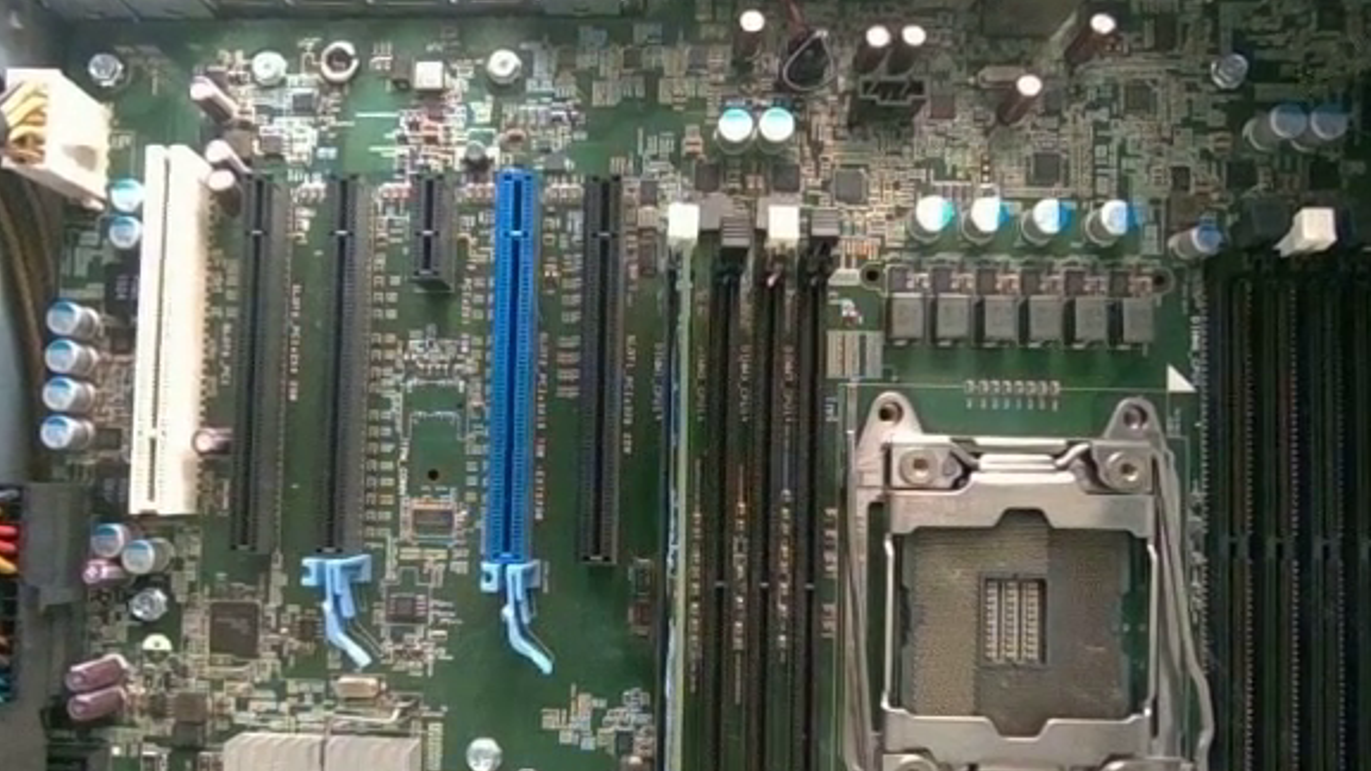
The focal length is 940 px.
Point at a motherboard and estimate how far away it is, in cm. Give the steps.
Location: (696, 389)
Opposite edges: (94, 483), (1353, 483)
Apparent size = 1353 − 94 = 1259 px
True size ≈ 29.7 cm
Depth = focal length × true size / apparent size = 940 × 29.7 / 1259 = 22.2 cm
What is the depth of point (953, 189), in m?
0.222
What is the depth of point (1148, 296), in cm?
21.8
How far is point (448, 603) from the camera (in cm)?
22.4
